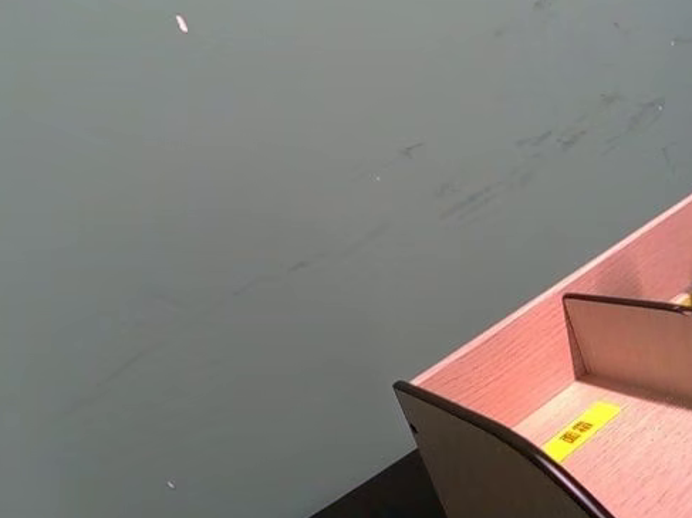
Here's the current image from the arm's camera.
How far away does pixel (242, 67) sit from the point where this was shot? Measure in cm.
About 36.0 cm
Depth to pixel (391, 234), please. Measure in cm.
About 41.8 cm
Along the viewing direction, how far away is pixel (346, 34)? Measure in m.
About 0.378 m
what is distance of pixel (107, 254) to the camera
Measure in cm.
About 35.4 cm
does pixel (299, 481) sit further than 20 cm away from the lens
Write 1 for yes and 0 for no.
1
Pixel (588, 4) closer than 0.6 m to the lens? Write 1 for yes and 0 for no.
1
